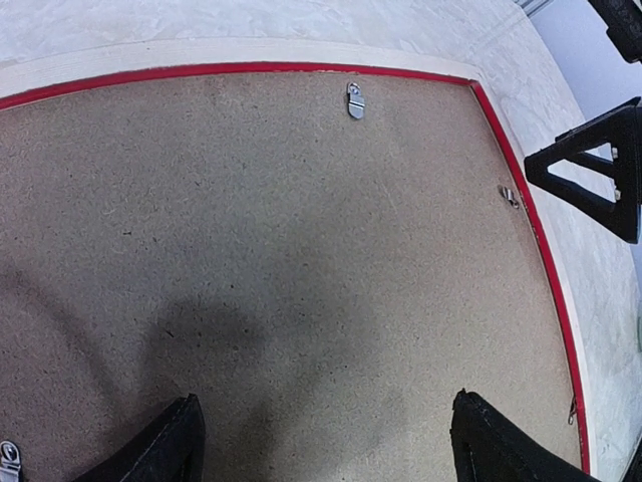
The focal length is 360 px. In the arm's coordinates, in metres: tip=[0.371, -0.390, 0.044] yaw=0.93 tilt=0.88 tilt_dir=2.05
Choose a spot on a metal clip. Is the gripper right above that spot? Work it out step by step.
Metal clip: pixel (355, 99)
Going straight down, the gripper lands at: (296, 407)
Offset right in the picture ≈ 0.027 m
Offset up in the picture ≈ 0.133 m
Picture right, in the arm's axes = (cos(yaw), sin(yaw)) = (cos(0.93), sin(0.93)) = (0.598, 0.802)
Picture up, in the arm's axes = (-sin(yaw), cos(yaw)) = (-0.802, 0.598)
Move = offset right × picture right + offset up × picture up = 0.027 × (0.598, 0.802) + 0.133 × (-0.802, 0.598) = (-0.091, 0.101) m
Goal = tip + move = (0.371, -0.390) + (-0.091, 0.101) = (0.280, -0.289) m
Distance to move = √((-0.091)² + 0.101²) = 0.136 m
Lined up (within 0.02 m)? 0.136 ≥ 0.02, so no
